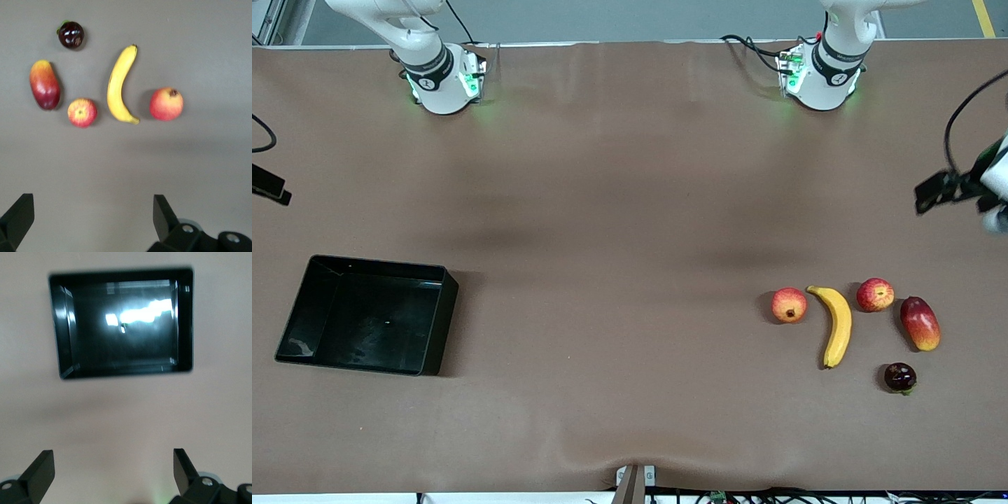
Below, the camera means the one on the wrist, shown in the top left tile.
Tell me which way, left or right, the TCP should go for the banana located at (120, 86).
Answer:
right
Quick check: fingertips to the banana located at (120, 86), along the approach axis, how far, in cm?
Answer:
33.9
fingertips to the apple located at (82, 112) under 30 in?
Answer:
Yes.
